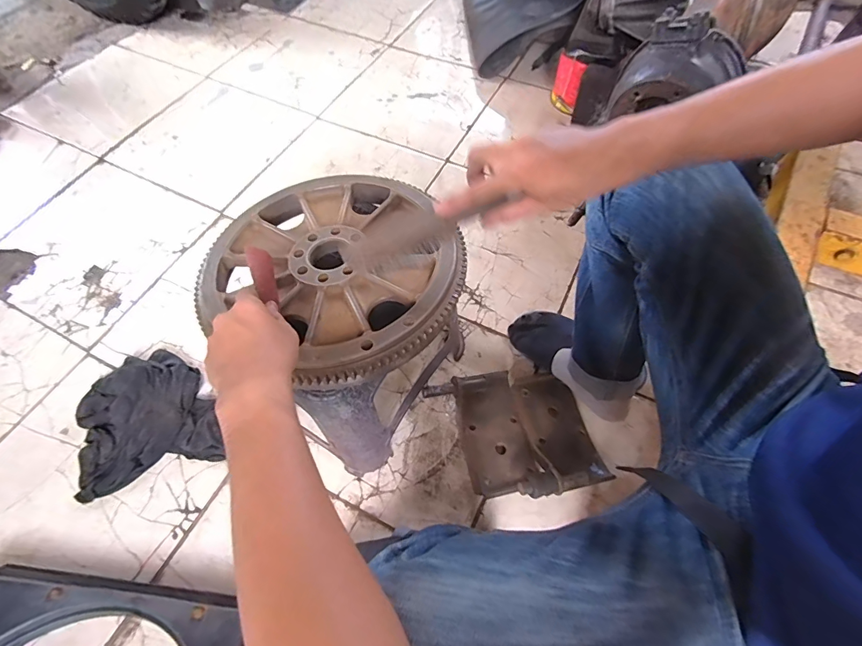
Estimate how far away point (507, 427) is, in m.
0.669
